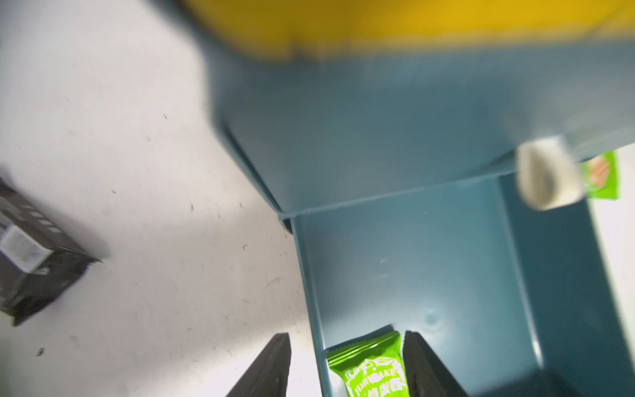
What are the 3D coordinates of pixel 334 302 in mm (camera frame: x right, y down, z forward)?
(7, 70, 166)

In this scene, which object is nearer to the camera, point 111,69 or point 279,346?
point 279,346

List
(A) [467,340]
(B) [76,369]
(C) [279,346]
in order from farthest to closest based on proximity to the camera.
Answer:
(A) [467,340] → (B) [76,369] → (C) [279,346]

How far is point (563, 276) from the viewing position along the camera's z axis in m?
0.163

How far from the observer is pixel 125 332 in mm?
145

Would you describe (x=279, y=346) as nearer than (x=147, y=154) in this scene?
Yes

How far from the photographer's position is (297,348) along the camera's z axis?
6.16 inches

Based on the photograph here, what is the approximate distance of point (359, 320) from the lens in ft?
0.546

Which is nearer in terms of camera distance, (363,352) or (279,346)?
(279,346)

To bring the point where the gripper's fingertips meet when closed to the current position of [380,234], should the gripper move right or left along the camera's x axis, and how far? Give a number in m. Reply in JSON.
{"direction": "right", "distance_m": 0.044}

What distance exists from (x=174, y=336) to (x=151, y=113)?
0.156 meters

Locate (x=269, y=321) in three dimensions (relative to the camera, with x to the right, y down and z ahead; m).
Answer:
(-0.040, 0.079, 0.158)

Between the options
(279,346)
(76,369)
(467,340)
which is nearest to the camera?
(279,346)

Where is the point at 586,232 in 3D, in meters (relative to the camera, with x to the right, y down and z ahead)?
(0.174, 0.018, 0.147)

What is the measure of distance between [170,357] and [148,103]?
0.176 m

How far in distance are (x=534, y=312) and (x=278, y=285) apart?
0.211 meters

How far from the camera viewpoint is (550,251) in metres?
0.169

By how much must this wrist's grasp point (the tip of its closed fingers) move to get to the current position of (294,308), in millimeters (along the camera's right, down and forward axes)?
(-23, 21, 66)

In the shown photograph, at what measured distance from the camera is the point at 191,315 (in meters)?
0.153

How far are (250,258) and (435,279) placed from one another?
5.74 inches

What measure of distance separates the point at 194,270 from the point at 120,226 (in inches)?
2.31

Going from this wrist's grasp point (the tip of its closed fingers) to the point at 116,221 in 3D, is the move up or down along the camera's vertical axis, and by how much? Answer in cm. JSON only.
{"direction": "up", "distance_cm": 3.9}

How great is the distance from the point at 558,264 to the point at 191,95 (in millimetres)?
310

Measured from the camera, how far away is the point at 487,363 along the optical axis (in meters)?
0.174

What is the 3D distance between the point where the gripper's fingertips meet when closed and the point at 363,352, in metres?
0.086

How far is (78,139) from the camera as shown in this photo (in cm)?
16.2

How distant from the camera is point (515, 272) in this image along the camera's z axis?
0.189 metres
